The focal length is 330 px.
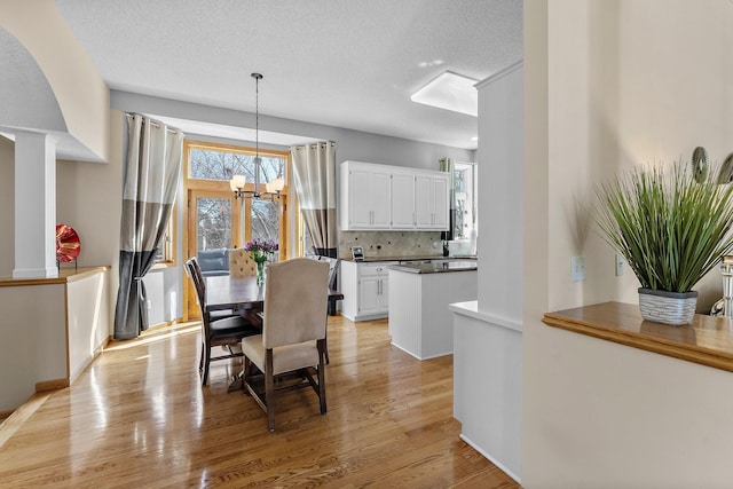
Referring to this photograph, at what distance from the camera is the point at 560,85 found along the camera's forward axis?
1.33 meters

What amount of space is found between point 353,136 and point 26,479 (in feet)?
16.4

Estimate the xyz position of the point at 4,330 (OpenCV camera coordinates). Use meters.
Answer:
(-2.83, 0.67, 2.59)

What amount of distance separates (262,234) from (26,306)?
283 cm

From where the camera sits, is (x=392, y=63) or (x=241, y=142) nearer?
(x=392, y=63)

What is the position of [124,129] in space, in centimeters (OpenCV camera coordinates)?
(-284, -134, 388)

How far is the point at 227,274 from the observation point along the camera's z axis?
493cm

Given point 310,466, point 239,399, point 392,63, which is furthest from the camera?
point 392,63

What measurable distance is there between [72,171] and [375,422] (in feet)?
13.7

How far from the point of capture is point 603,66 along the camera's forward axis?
1449 mm

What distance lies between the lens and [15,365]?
2.61 meters

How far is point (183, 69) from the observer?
3.32 meters

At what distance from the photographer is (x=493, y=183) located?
1854 mm

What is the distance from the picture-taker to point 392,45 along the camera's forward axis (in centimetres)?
293

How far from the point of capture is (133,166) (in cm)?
388

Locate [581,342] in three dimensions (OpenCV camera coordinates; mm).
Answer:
(786, 360, 1212)

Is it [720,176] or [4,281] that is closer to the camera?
[720,176]

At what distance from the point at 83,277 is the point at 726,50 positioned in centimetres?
516

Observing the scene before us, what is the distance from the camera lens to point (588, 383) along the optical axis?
3.91ft

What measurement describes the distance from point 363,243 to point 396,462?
393 cm

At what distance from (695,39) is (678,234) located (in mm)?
1519

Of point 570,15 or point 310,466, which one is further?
point 310,466

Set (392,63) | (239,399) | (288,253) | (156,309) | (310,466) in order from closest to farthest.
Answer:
(310,466) < (239,399) < (392,63) < (156,309) < (288,253)
